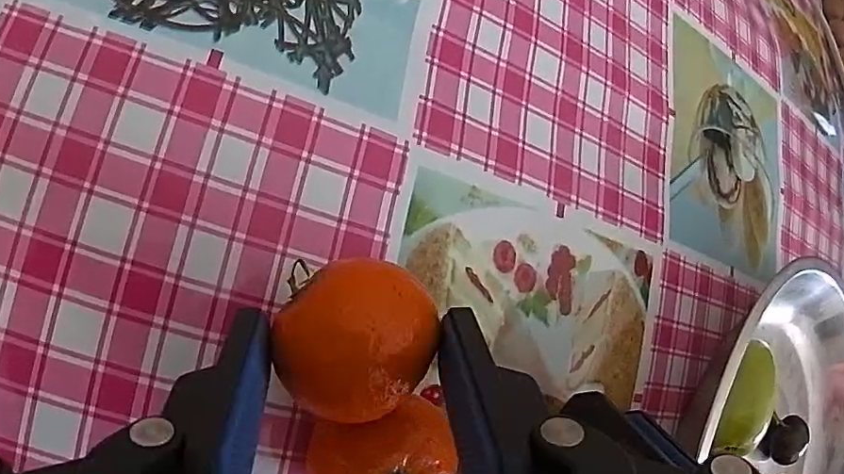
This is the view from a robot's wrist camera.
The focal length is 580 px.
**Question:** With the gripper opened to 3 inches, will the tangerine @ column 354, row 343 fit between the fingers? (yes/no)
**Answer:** yes

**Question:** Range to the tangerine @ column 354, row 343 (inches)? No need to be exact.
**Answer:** The tangerine @ column 354, row 343 sits about 4 inches away.

